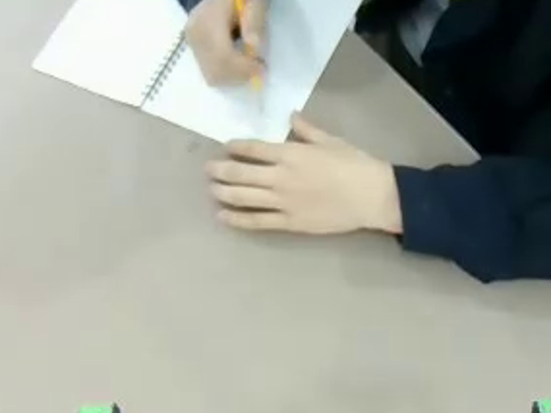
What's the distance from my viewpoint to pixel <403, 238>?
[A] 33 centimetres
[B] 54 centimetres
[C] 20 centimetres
B

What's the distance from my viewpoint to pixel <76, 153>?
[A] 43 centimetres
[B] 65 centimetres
B

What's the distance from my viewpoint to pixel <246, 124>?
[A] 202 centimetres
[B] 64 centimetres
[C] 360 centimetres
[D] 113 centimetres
B

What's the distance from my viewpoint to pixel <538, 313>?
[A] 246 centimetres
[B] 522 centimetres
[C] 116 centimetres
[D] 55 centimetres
D

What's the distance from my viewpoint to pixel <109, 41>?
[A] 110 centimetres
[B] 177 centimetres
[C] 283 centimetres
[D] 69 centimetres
D

